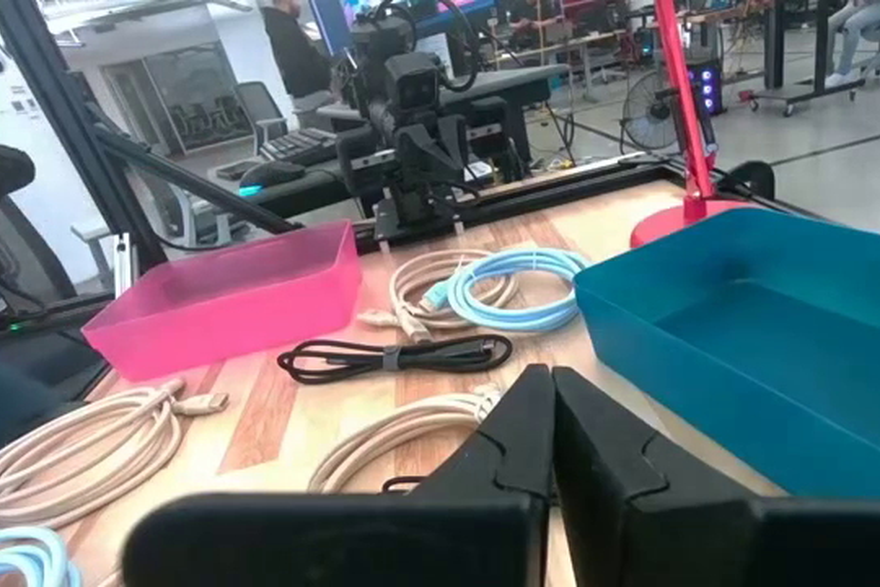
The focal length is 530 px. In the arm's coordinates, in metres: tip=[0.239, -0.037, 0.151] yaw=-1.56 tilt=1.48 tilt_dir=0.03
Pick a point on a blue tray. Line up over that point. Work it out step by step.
Blue tray: pixel (820, 336)
Where the gripper would land: below the image
Gap right in the image ≈ 0.191 m
Gap up in the image ≈ 0.242 m
Image right, in the arm's axes = (cos(yaw), sin(yaw)) = (cos(-1.56), sin(-1.56)) = (0.011, -1.000)
Image up, in the arm's axes = (-sin(yaw), cos(yaw)) = (1.000, 0.011)
Move = gap right * image right + gap up * image up = 0.191 * (0.011, -1.000) + 0.242 * (1.000, 0.011) = (0.244, -0.188) m
New position = tip + move = (0.239, -0.037) + (0.244, -0.188) = (0.483, -0.225) m
Distance to move = sqrt(0.244^2 + (-0.188)^2) = 0.308 m
Lined up already (within 0.02 m)? 0.308 >= 0.02, so no
